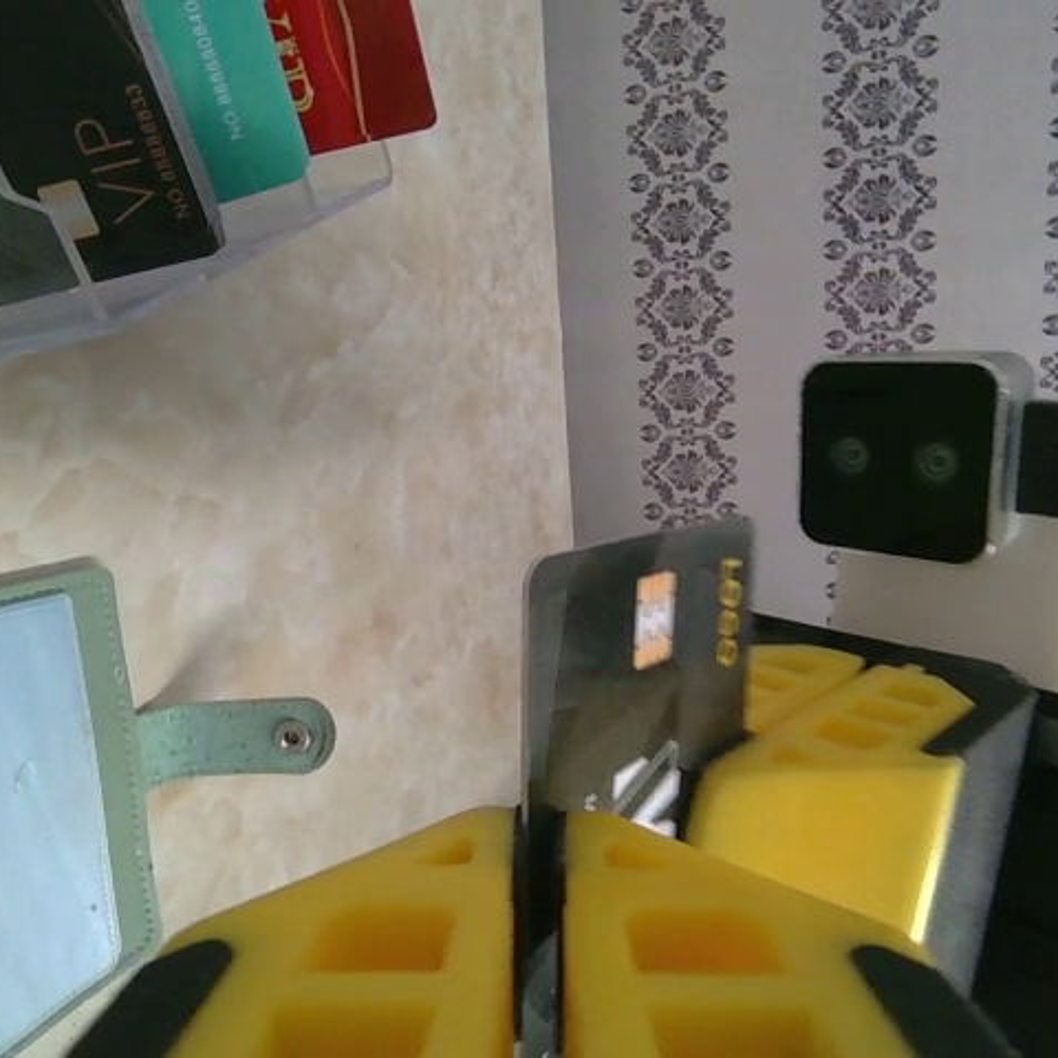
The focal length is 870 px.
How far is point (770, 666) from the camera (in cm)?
15.9
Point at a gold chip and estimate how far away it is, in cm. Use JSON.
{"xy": [644, 655], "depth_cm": 10.4}
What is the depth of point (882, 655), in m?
0.172
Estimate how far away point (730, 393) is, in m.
0.619
